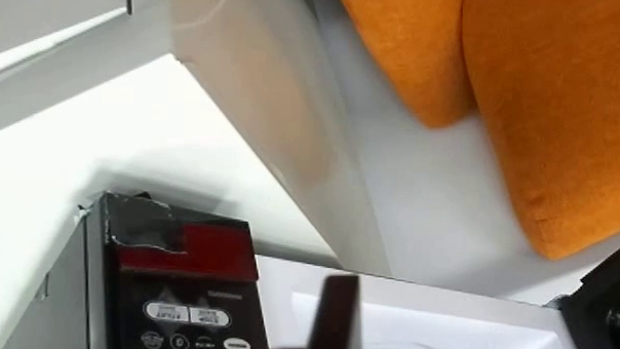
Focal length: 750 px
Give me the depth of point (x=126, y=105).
~454 mm
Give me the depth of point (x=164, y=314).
~428 mm
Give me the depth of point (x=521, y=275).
~1172 mm
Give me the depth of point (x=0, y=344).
~594 mm
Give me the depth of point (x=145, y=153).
~483 mm
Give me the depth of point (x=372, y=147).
~1310 mm
